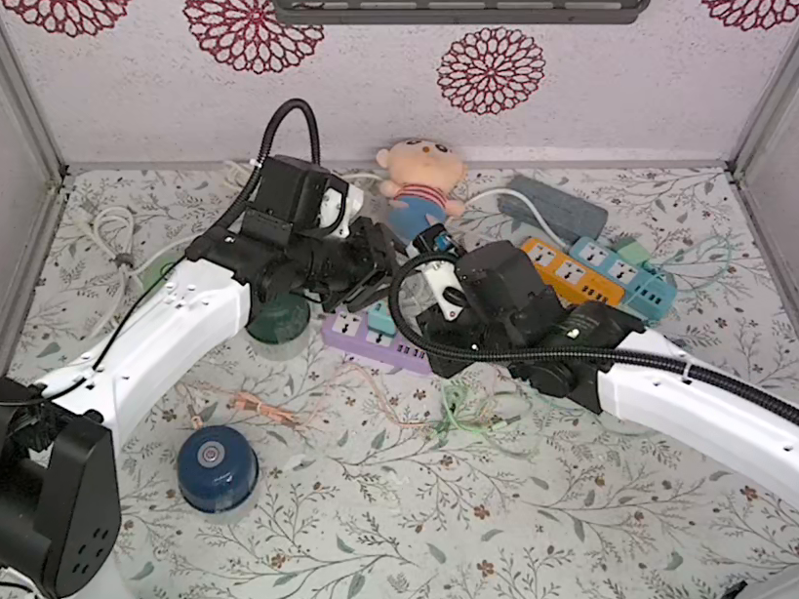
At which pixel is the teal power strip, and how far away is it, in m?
(650, 293), 1.043 m
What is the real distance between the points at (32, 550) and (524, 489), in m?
0.60
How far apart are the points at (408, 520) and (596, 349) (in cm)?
40.7
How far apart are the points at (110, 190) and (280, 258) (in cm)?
67.8
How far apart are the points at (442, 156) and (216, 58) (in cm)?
38.2
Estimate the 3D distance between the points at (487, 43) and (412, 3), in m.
0.20
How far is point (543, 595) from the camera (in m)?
0.81
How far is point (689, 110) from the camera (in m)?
1.22
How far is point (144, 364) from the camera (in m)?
0.51
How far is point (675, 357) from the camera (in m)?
0.55
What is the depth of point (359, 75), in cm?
115.2
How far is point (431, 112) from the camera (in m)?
1.22
